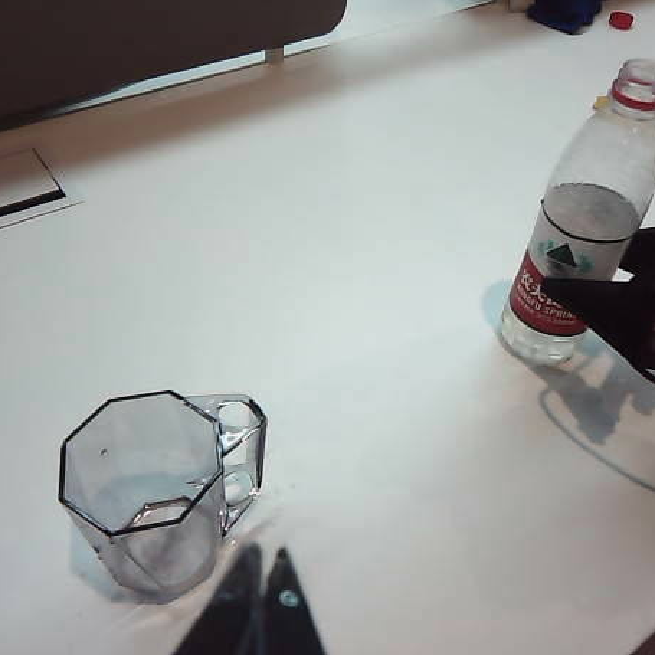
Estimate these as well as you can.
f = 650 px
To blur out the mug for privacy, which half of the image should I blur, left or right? Left.
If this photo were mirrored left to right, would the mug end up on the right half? Yes.
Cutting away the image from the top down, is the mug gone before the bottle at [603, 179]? No.
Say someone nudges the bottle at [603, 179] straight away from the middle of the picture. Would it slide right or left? Right.
